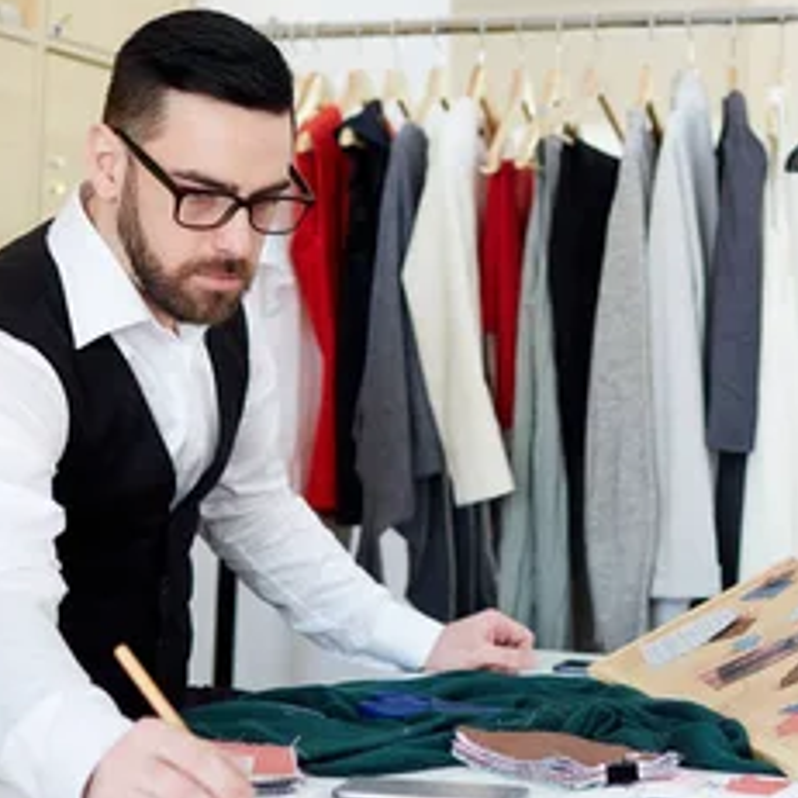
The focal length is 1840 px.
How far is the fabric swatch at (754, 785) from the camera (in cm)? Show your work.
Edge pixels: (728, 782), (787, 787)
Physical span ≈ 4.5 cm
Span in the image = √((787 − 728)² + (787 − 782)²) = 59 px
Distance from the camera = focal length × physical span ÷ span in the image = 1840 × 4.5 ÷ 59 = 140.3 cm
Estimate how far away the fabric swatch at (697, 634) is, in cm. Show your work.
Edge pixels: (643, 657), (739, 611)
Physical span ≈ 10.7 cm
Span in the image = √((739 − 643)² + (657 − 611)²) = 106 px
Distance from the camera = focal length × physical span ÷ span in the image = 1840 × 10.7 ÷ 106 = 185.7 cm
